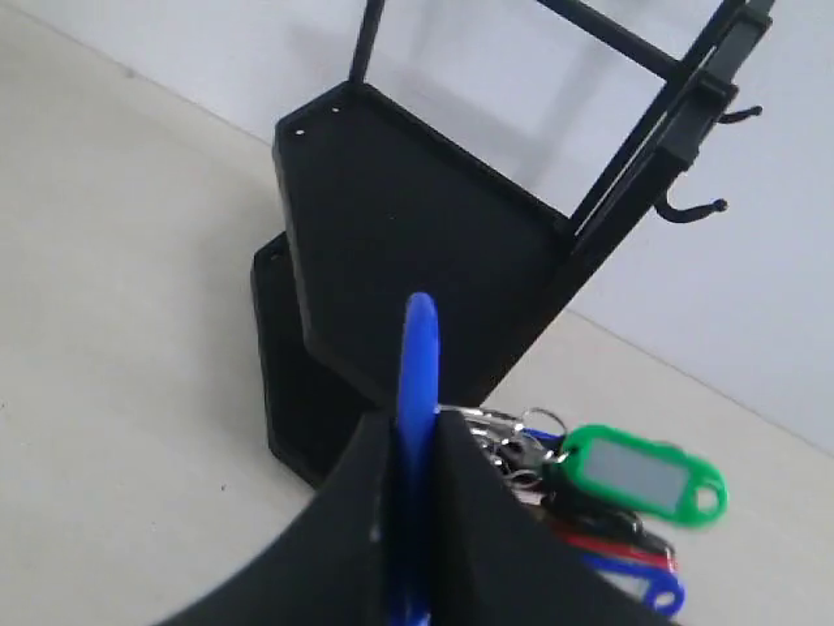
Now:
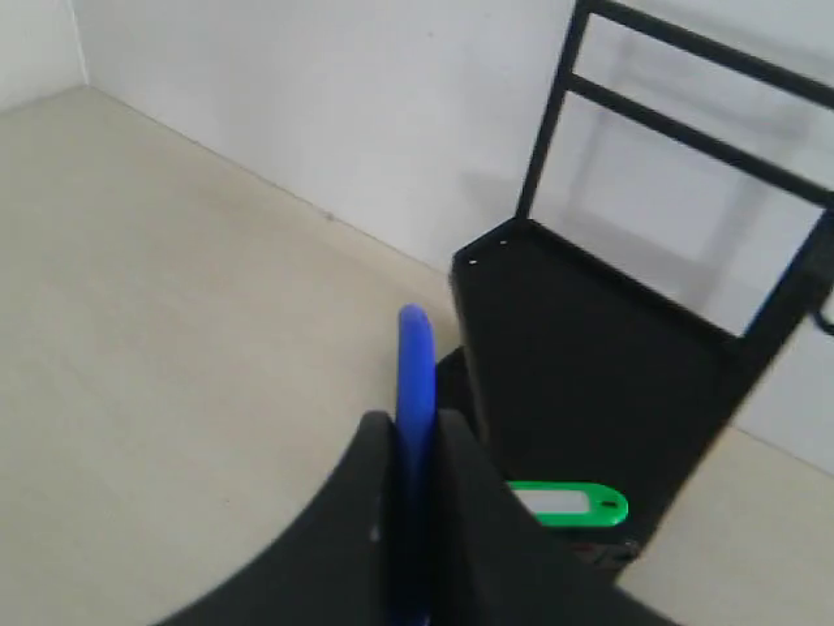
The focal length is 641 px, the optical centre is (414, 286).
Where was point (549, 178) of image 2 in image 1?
[386, 36]
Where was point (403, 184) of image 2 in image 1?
[217, 35]
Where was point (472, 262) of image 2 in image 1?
[299, 133]
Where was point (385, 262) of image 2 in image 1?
[201, 131]
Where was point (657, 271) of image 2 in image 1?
[496, 146]
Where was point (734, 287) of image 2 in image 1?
[569, 163]
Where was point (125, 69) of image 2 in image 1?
out of view
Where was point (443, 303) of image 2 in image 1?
[266, 179]
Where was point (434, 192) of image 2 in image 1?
[255, 47]
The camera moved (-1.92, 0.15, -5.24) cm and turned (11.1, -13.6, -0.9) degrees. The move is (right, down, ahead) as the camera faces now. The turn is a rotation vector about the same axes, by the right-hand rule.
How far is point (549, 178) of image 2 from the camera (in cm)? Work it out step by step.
In image 1: (386, 36)
Lens distortion: small
Corrected for the turn = (386, 36) rotated by (-11.1, 13.6, 0.9) degrees = (540, 169)
Disparity in x = 540 - 549 = -9 px, too small to triangulate
Depth ~ 67.0 cm
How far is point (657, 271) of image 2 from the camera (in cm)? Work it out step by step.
In image 1: (496, 146)
Lens distortion: small
Corrected for the turn = (496, 146) rotated by (-11.1, 13.6, 0.9) degrees = (656, 271)
Disparity in x = 656 - 657 = -1 px, too small to triangulate
Depth ~ 65.3 cm
